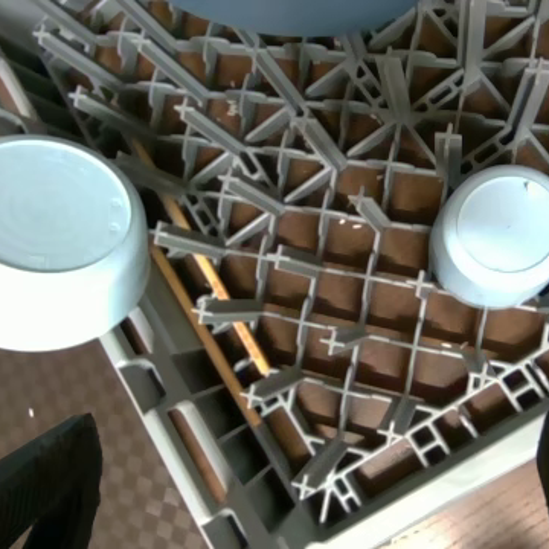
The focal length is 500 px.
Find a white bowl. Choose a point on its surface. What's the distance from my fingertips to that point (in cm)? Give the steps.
Where the fingertips would meet: at (321, 454), depth: about 9.5 cm
White bowl: at (28, 238), depth: about 23.4 cm
Ahead = object depth - fingertip depth = 23.4 - 9.5 = 13.9 cm
Right of the fingertips: about -14.0 cm
Down from the fingertips: about -5.1 cm
Straight-line distance = sqrt(ahead^2 + right^2 + down^2) = sqrt(13.9^2 + (-14.0)^2 + (-5.1)^2) = 20.4 cm
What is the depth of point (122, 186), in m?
0.271
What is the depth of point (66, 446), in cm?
8.1
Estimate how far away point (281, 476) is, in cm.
32.8
